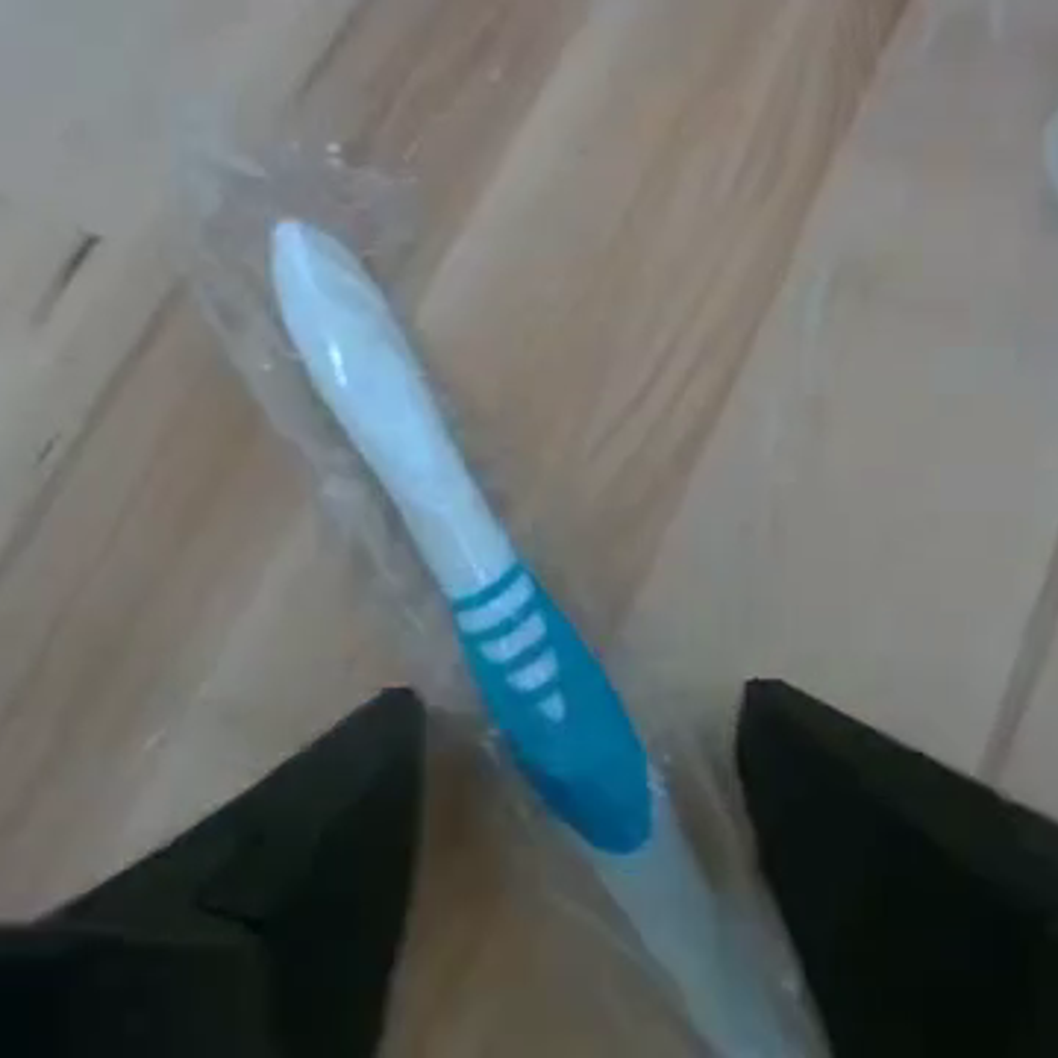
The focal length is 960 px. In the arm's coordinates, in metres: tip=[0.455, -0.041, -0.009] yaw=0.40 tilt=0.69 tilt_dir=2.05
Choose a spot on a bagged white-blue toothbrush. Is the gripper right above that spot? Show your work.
Bagged white-blue toothbrush: pixel (454, 601)
Where the gripper would land: (593, 704)
Error right in the picture: about -0.015 m
Error up in the picture: about 0.011 m
Picture right, in the arm's axes = (cos(yaw), sin(yaw)) = (cos(0.40), sin(0.40)) = (0.921, 0.389)
Picture up, in the arm's axes = (-sin(yaw), cos(yaw)) = (-0.389, 0.921)
Move = error right * picture right + error up * picture up = -0.015 * (0.921, 0.389) + 0.011 * (-0.389, 0.921) = (-0.018, 0.004) m
Target = tip + move = (0.455, -0.041) + (-0.018, 0.004) = (0.437, -0.037) m
Distance to move = sqrt((-0.018)^2 + 0.004^2) = 0.018 m
Lined up (within 0.02 m)? 0.018 < 0.02, so yes
